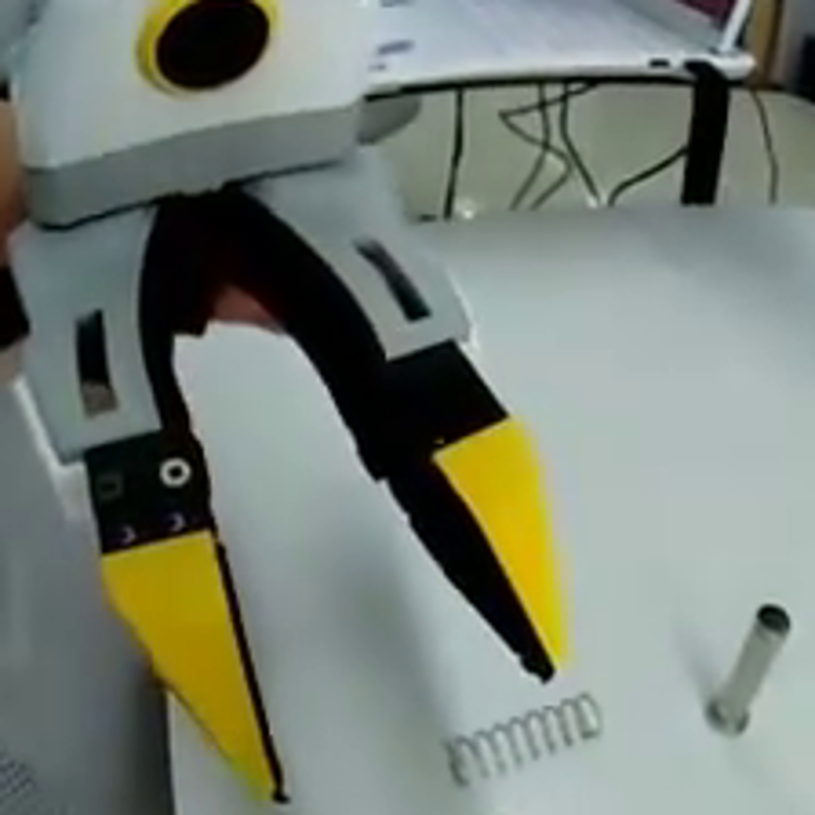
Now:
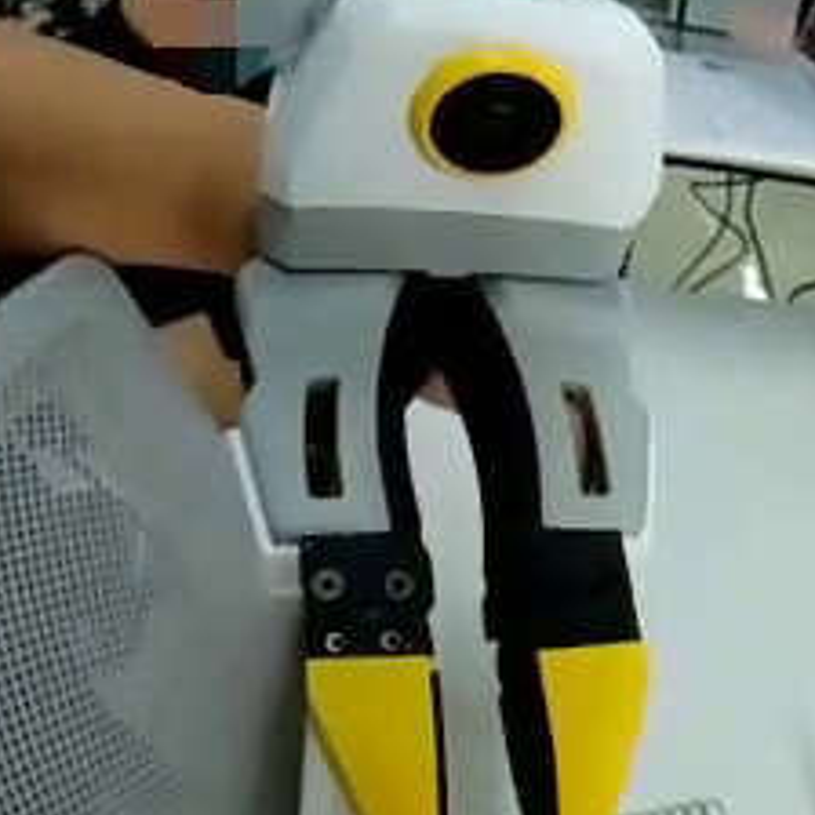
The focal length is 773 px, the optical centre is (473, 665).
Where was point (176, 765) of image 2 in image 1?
[45, 760]
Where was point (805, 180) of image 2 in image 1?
[602, 79]
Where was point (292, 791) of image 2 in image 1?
[163, 775]
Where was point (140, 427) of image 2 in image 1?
out of view
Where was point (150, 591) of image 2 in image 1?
out of view
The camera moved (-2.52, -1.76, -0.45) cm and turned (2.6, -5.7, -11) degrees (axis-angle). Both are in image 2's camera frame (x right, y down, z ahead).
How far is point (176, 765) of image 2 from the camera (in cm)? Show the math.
Match in image 1: (45, 760)
Lens distortion: too large to triangulate
Depth ≈ 25.5 cm
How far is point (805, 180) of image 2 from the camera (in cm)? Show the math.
Match in image 1: (602, 79)
Lens distortion: too large to triangulate
Depth ≈ 38.0 cm
